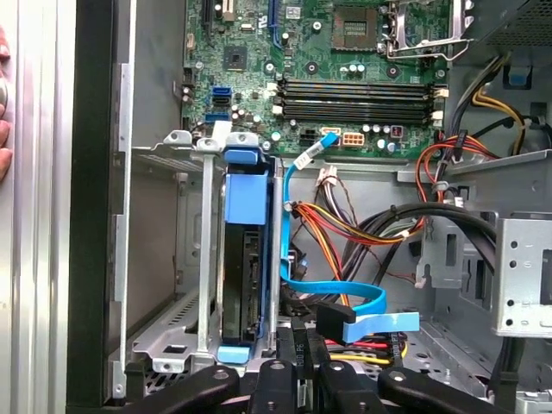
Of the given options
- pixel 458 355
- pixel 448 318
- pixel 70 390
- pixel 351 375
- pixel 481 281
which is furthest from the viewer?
pixel 481 281

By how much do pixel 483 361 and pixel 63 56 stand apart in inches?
18.10

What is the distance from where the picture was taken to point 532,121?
0.320 meters

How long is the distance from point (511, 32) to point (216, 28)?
249mm

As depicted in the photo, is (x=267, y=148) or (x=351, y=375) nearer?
(x=351, y=375)

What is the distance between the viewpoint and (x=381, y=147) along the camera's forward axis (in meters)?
0.312

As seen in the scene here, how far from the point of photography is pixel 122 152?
0.569ft

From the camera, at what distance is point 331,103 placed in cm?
31.6

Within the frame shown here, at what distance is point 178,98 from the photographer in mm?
316

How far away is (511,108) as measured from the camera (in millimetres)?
264

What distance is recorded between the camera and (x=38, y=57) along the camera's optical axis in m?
0.344

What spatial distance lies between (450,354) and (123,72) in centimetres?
26.3

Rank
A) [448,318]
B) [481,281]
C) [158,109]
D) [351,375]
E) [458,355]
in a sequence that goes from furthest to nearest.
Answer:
[481,281]
[448,318]
[158,109]
[458,355]
[351,375]

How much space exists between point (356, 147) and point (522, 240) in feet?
0.564

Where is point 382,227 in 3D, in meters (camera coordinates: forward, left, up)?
(0.284, -0.089, -0.013)

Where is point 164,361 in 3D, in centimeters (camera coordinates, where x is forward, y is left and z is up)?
(18.4, 6.1, -8.2)

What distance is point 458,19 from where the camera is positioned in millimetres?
291

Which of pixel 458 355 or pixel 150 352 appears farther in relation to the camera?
pixel 458 355

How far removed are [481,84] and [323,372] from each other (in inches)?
11.80

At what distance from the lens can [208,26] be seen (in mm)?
313

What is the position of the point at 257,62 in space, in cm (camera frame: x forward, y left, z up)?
(32.1, 1.8, 14.1)

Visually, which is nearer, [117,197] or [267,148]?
[117,197]

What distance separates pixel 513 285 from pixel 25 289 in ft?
1.390
